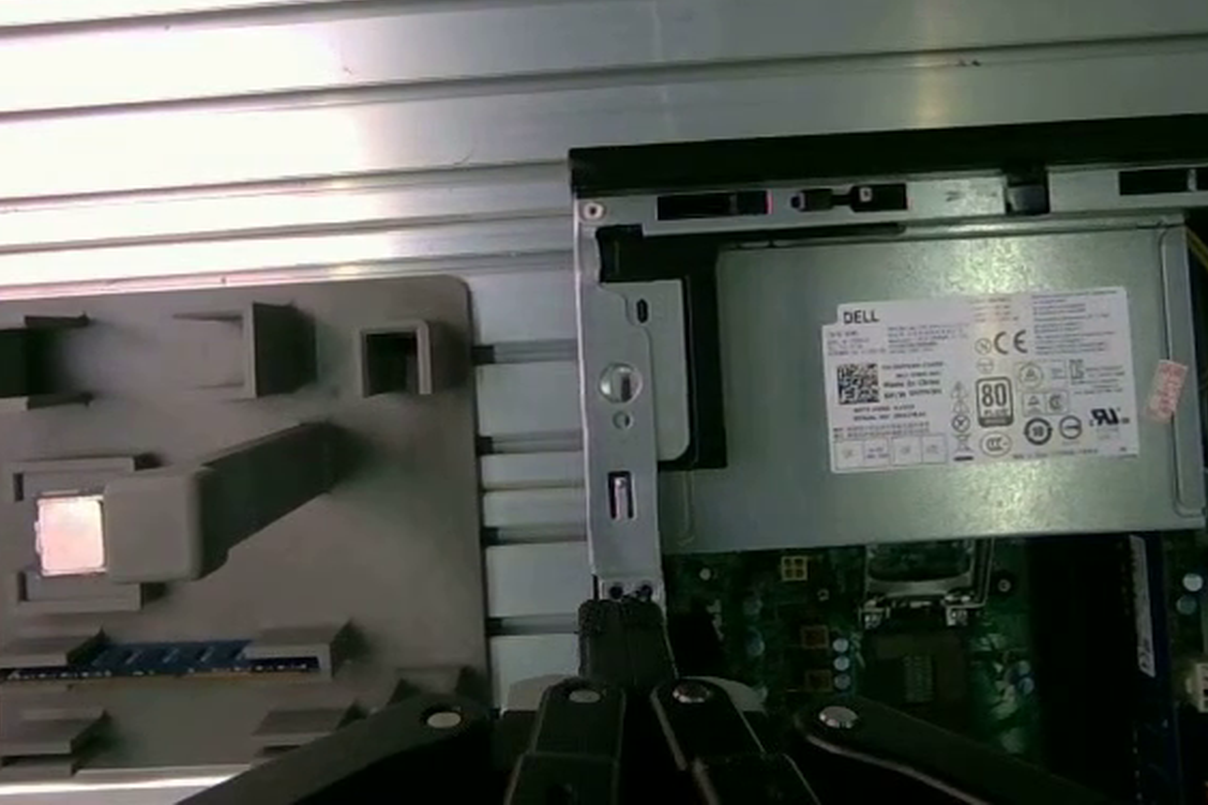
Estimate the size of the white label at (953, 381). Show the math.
Actual span ≈ 7.7 cm
Edges: (824, 389), (1132, 371)
Span in the image = √((1132 - 824)² + (389 - 371)²) = 309 px
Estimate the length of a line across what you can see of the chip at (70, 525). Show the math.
Actual span ≈ 3.4 cm
Edges: (70, 495), (70, 574)
Span in the image = 574 - 495 = 79 px
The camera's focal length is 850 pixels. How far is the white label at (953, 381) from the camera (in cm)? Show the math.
Distance = focal length · actual span / span in the image = 850 · 7.7 / 309 = 21.2 cm
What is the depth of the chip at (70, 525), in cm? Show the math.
Distance = focal length · actual span / span in the image = 850 · 3.4 / 79 = 36.6 cm
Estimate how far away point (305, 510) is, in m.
0.369
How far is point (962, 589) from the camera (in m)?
0.343
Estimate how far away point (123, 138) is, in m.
0.384
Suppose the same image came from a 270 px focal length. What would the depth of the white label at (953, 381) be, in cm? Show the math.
Distance = focal length · actual span / span in the image = 270 · 7.7 / 309 = 6.7 cm
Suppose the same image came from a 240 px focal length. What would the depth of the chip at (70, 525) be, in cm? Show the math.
Distance = focal length · actual span / span in the image = 240 · 3.4 / 79 = 10.3 cm
